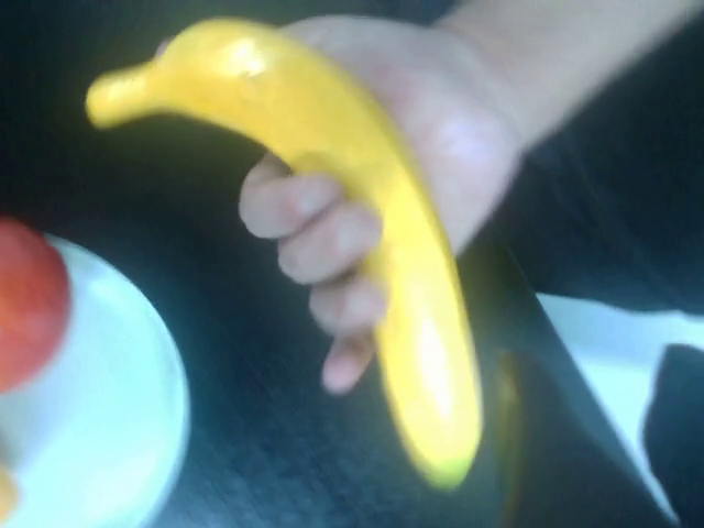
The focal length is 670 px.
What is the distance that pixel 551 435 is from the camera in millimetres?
86

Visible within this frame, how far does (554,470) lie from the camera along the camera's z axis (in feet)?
0.25

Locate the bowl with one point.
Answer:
(100, 408)

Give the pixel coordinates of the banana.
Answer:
(418, 331)

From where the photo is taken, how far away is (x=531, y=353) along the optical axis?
51.9 cm
